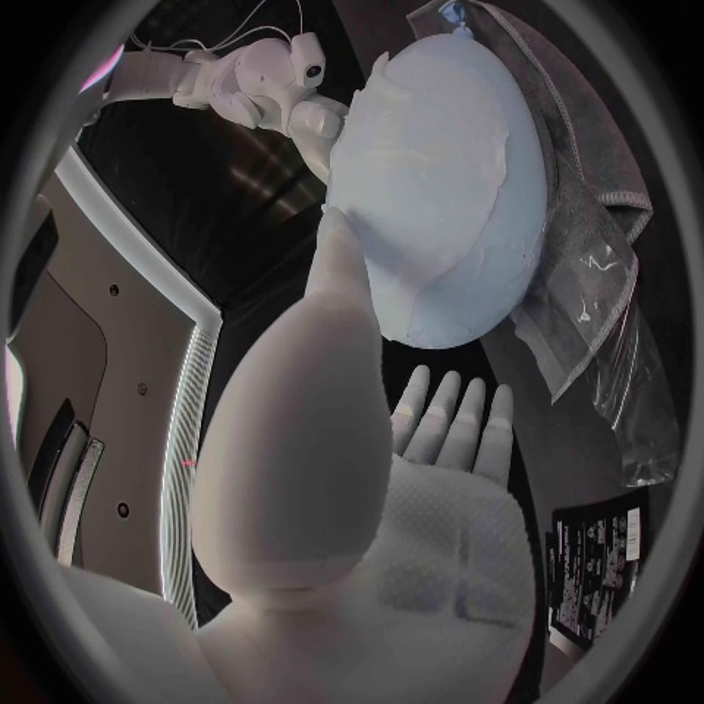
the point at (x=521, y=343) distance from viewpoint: 217 mm
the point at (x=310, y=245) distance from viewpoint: 1129 mm
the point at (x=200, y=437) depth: 1047 mm
